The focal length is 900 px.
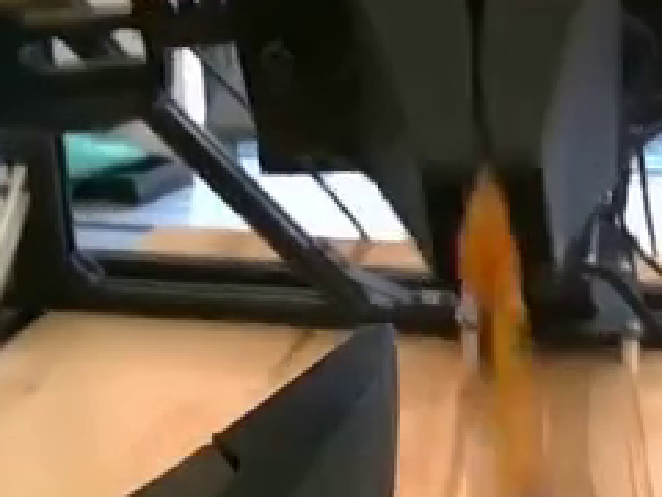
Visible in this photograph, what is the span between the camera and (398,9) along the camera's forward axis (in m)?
0.082

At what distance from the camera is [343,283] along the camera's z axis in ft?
2.062

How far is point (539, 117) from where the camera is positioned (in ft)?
0.227

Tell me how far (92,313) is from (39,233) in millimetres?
67

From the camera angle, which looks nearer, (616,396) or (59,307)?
(616,396)

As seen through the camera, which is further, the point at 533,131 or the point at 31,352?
the point at 31,352

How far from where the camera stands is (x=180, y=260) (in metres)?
0.716

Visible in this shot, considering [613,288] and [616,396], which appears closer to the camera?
[616,396]

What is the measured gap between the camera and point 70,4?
149mm

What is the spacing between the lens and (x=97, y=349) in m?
0.629

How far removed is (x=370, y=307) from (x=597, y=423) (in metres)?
0.184

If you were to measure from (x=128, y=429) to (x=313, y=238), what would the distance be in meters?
0.177

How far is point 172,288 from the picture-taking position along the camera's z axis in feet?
2.223

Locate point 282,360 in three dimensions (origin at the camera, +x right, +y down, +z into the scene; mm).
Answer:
(-28, 72, 598)

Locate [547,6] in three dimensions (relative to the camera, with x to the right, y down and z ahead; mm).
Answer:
(19, -22, 77)

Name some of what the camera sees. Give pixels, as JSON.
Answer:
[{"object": "brush", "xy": [495, 327]}]

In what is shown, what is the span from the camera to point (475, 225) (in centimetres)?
6.9

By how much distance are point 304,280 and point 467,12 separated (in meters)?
0.567
